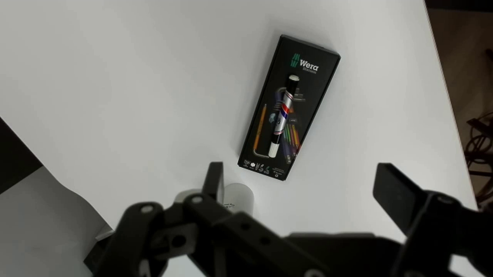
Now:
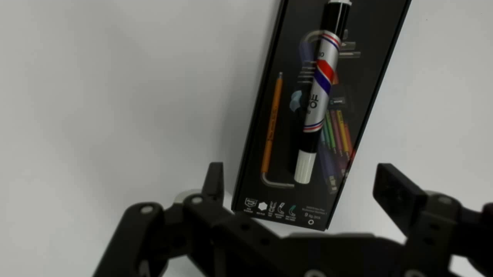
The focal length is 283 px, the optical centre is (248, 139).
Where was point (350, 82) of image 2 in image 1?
[299, 112]
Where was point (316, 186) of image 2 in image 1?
[280, 158]
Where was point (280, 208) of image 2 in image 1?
[261, 167]
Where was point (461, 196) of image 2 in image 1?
[364, 173]
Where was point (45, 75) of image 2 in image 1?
[153, 88]
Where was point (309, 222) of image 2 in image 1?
[276, 175]
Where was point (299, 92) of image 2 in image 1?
[273, 114]
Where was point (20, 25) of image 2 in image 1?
[144, 64]
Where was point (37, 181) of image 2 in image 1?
[144, 137]
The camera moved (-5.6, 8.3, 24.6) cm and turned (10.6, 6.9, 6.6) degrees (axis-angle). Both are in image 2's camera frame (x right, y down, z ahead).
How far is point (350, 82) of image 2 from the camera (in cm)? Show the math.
Match in image 1: (299, 112)
Lens distortion: small
With the camera's turn undone = (299, 112) rotated by (-10.6, -6.9, -6.6) degrees = (264, 161)
Parallax in x = 264 - 350 = -86 px
Pixels from centre = 264 - 248 = 16 px
Depth = (focal length * move right - pixels from centre * move ahead) / parallax = (283 * (-5.6) - 16 * 24.6) / (-86) = (-1584.8 - 393.6) / (-86) = -1978.4 / (-86) = 23.0 cm
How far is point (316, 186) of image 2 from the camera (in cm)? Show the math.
Match in image 1: (280, 158)
Lens distortion: small
With the camera's turn undone = (280, 158) rotated by (-10.6, -6.9, -6.6) degrees = (251, 210)
Parallax in x = 251 - 316 = -65 px
Pixels from centre = 251 - 248 = 3 px
Depth = (focal length * move right - pixels from centre * move ahead) / parallax = (283 * (-5.6) - 3 * 24.6) / (-65) = (-1584.8 - 73.8) / (-65) = -1658.6 / (-65) = 25.5 cm
